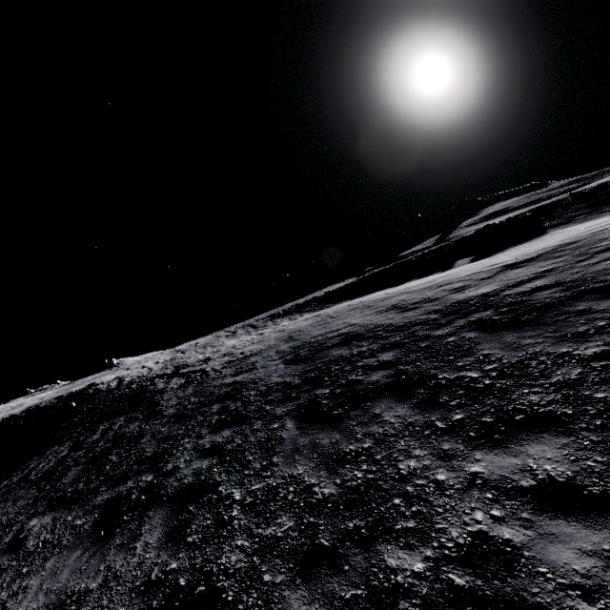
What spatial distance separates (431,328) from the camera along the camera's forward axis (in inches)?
301

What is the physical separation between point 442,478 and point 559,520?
1027mm

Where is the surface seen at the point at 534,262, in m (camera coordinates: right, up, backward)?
(7.24, 1.34, -9.63)

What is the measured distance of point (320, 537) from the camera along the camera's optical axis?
129 inches

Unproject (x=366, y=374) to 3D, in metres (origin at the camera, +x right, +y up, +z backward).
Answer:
(1.34, -1.51, -6.67)

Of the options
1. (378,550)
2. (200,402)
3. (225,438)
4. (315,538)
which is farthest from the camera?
(200,402)

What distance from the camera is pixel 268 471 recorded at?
484 cm

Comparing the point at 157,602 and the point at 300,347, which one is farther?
the point at 300,347

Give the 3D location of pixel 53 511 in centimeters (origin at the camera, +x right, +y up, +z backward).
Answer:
(-561, -461, -681)

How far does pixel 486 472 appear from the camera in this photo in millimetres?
3148

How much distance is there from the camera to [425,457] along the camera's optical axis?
371cm

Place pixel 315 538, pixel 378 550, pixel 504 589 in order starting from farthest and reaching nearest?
pixel 315 538
pixel 378 550
pixel 504 589

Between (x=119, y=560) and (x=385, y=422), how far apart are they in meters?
4.30

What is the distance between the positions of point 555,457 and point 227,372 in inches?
444

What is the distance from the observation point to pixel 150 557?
13.6 ft

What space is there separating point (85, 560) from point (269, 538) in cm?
335

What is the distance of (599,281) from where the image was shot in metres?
6.10

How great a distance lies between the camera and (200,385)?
39.8ft

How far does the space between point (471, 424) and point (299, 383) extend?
457cm

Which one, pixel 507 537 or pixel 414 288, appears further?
pixel 414 288

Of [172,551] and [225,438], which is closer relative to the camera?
[172,551]

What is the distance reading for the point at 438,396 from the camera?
4777 mm

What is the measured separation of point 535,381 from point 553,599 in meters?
2.74
